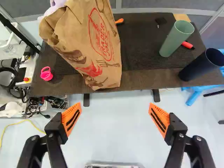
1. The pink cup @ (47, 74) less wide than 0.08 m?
Yes
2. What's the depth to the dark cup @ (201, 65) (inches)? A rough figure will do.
13 in
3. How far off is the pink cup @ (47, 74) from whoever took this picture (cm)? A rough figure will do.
45 cm
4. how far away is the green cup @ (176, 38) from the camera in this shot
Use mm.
379 mm
